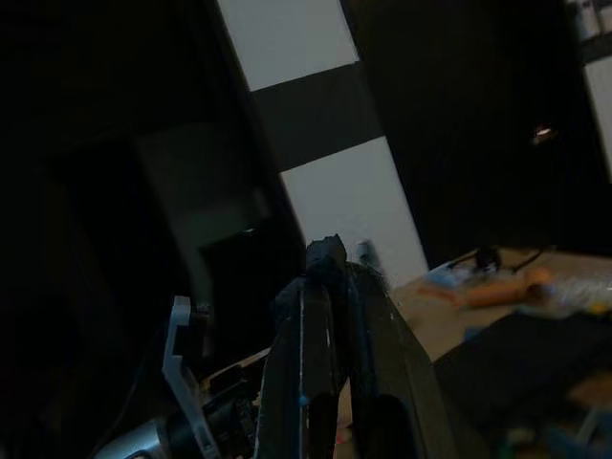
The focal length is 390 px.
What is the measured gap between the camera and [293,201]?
3.246ft

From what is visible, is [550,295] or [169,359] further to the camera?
[550,295]

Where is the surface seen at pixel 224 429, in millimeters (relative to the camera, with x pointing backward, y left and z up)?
(-270, 57, -145)

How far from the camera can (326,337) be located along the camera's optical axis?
0.251 feet

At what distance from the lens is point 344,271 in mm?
94

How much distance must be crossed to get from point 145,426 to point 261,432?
0.830ft

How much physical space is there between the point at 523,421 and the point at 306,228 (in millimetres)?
735

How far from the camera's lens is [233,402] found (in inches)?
10.83

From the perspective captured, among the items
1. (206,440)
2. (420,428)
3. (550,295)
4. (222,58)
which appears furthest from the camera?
(222,58)

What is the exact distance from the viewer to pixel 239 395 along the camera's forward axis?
282mm

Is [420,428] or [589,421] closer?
[420,428]

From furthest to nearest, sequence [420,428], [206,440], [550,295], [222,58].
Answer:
[222,58] > [550,295] > [206,440] > [420,428]

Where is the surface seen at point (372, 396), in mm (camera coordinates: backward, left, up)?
(-65, -12, -29)

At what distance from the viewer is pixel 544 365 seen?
33.6cm

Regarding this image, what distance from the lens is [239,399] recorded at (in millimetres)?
278

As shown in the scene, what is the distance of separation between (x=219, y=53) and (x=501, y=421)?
98.2cm

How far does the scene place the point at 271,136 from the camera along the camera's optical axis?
3.229 ft

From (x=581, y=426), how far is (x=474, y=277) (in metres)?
0.438

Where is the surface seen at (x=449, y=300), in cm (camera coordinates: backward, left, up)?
(-70.0, -26.8, -13.8)

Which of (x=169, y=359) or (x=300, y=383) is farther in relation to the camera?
(x=169, y=359)

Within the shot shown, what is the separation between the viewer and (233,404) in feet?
0.898

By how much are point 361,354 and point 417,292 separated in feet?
2.453

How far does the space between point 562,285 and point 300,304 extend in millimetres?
621
